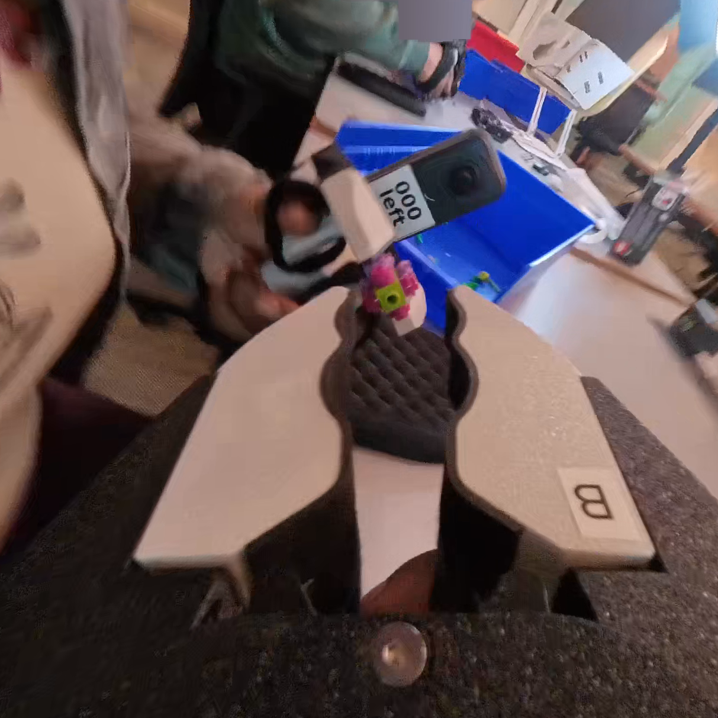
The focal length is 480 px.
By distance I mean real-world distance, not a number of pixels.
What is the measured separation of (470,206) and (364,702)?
266 mm

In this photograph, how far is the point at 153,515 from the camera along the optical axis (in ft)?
0.240

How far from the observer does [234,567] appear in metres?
0.067

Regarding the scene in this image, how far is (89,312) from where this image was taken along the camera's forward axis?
245 mm

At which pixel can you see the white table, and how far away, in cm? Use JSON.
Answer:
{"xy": [576, 310], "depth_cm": 60.8}

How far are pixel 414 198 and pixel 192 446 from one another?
234mm

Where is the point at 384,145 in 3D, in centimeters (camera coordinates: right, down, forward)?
(3.3, -24.9, 52.8)

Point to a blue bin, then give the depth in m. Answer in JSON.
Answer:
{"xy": [502, 242], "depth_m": 0.621}

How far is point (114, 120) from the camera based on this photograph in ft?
0.750

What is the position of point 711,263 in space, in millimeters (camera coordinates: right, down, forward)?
(1731, -476, 2125)

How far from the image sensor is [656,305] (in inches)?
29.72

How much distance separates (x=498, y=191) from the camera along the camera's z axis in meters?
0.265

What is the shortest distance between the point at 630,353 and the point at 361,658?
63.8cm

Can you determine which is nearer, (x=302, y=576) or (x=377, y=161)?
(x=302, y=576)

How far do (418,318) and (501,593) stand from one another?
0.420 ft

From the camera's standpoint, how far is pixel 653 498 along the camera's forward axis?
0.224 feet

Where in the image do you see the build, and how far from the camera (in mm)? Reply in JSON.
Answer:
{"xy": [386, 292], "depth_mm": 154}

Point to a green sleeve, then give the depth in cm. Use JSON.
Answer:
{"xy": [293, 3], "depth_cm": 76.6}

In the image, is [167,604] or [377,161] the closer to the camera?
[167,604]

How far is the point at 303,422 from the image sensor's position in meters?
0.086
